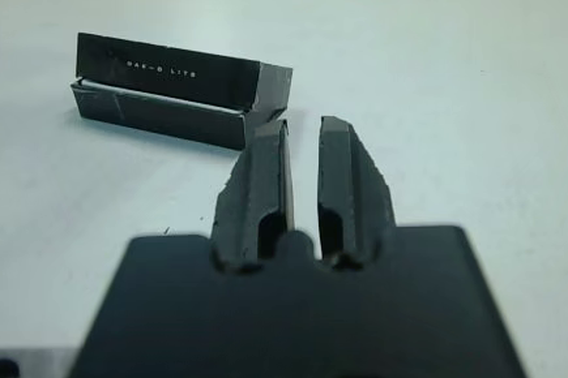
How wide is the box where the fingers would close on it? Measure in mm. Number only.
48
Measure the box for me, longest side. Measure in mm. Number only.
124
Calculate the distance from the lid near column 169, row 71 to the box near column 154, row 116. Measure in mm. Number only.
27
